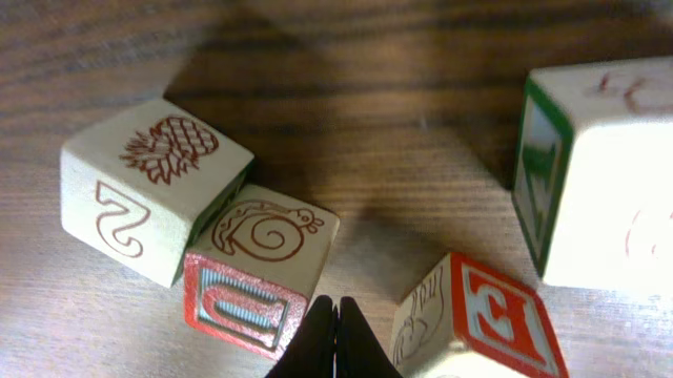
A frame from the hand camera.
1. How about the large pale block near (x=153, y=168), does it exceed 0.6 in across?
Yep
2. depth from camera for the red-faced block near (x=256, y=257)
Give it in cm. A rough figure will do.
8
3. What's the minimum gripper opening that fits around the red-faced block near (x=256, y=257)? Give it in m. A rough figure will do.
0.03
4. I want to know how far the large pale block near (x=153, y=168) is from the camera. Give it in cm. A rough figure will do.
8
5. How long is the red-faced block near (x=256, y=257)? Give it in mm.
41
